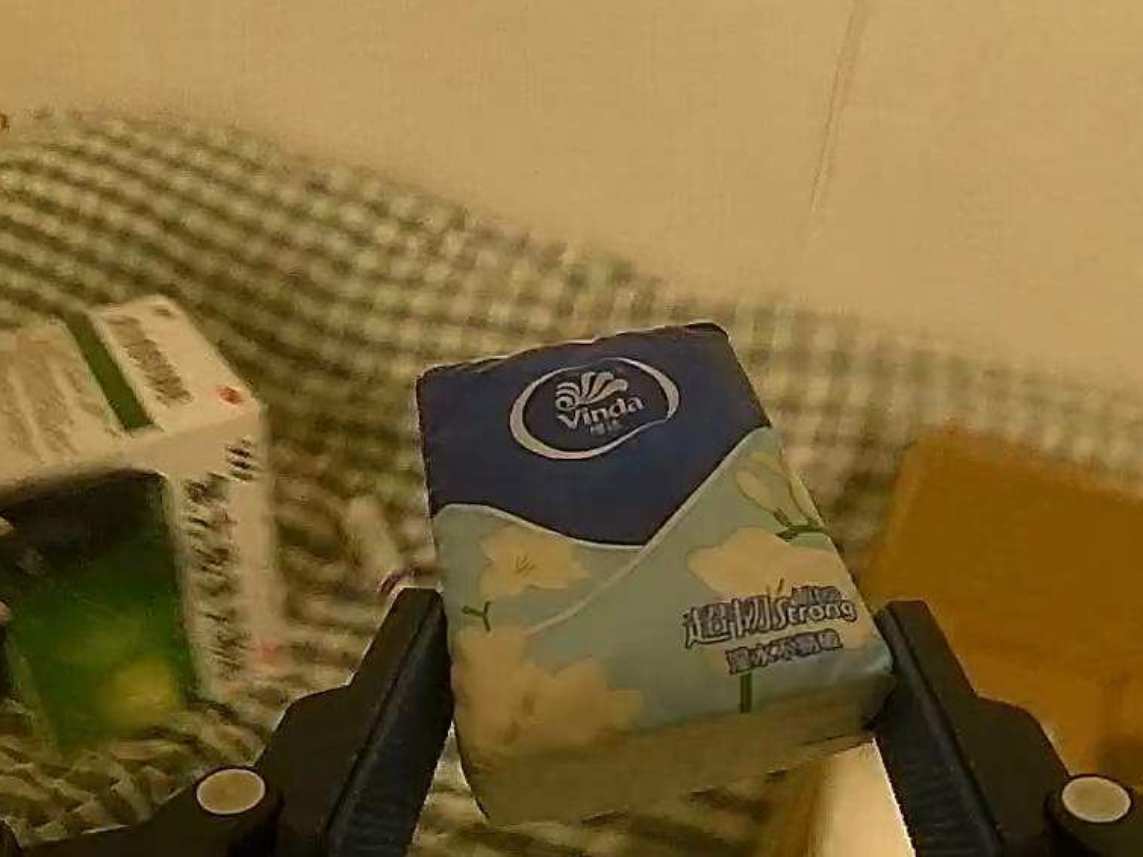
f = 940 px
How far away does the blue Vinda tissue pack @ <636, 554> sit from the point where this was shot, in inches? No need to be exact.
around 4in
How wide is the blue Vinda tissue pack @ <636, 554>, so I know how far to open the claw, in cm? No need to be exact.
around 5cm
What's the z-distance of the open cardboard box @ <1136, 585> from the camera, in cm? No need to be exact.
around 30cm
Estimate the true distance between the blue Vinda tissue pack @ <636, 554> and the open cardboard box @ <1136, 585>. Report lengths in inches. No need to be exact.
around 10in
